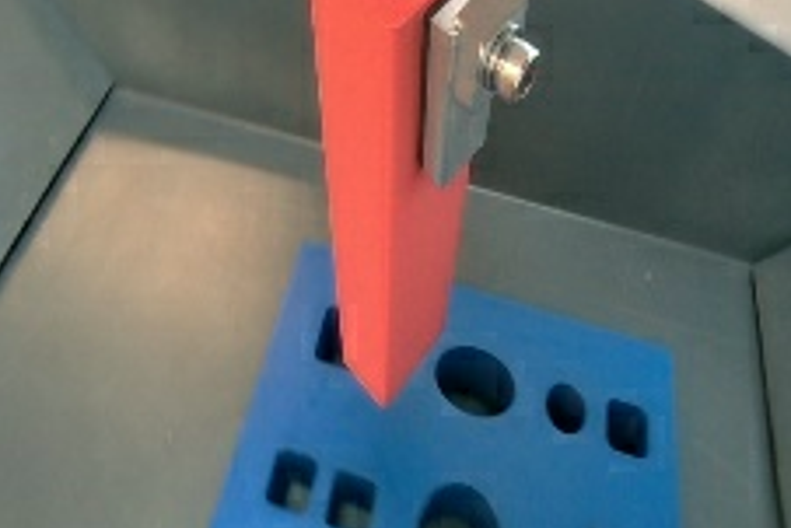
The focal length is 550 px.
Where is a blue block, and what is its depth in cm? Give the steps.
Pixel: (516, 505)
Edges: (236, 458), (673, 458)
Size in the image = 673 - 236 = 437 px
Actual size ~ 23.3 cm
Depth = focal length * actual size / size in the image = 550 * 23.3 / 437 = 29.3 cm
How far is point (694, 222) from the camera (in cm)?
40.0
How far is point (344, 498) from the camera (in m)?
0.31
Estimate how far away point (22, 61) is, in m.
0.44
